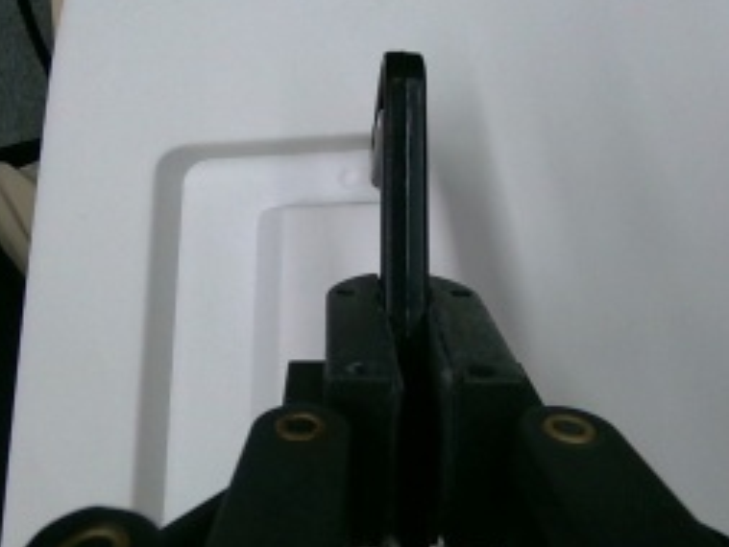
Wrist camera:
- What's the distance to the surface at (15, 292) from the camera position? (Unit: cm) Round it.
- about 41 cm
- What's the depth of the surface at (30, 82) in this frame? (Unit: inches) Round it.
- about 45 in
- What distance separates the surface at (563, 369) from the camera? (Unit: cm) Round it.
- about 11 cm
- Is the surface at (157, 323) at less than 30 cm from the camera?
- yes
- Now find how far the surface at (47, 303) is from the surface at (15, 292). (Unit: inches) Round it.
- about 12 in
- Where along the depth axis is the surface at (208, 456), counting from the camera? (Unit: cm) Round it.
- about 13 cm
